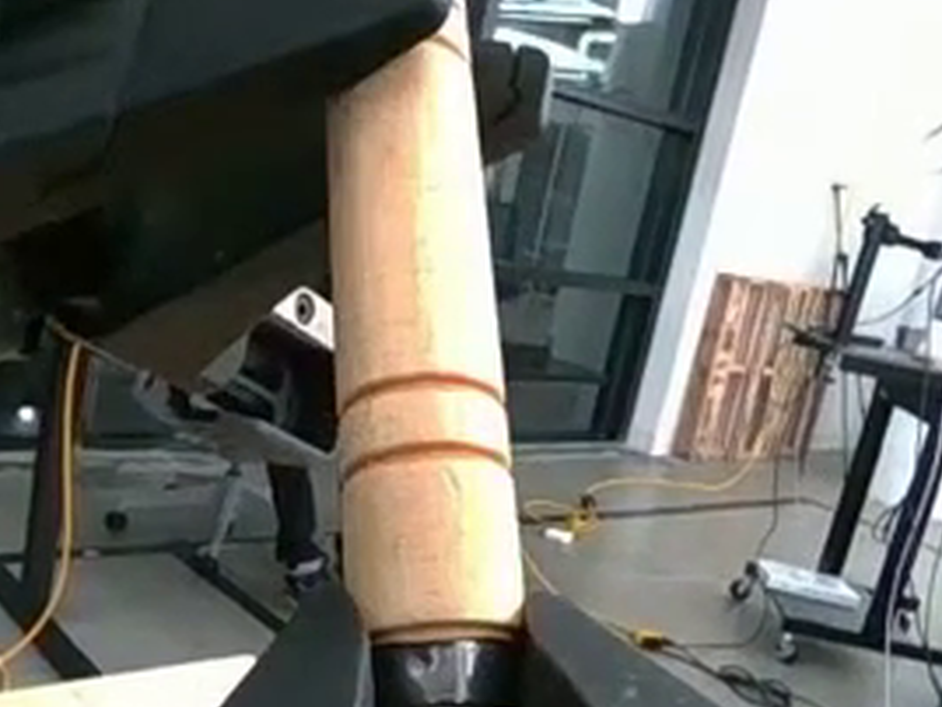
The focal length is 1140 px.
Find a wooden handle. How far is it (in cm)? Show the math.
Location: (432, 516)
Edge pixels: (339, 328), (496, 313)
Span in the image = sqrt((496 - 339)^2 + (328 - 313)^2) = 158 px
Physical span: about 1.5 cm
Distance = focal length * physical span / span in the image = 1140 * 1.5 / 158 = 10.8 cm
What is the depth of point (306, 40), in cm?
12.4
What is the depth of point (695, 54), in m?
5.37
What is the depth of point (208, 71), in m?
0.13
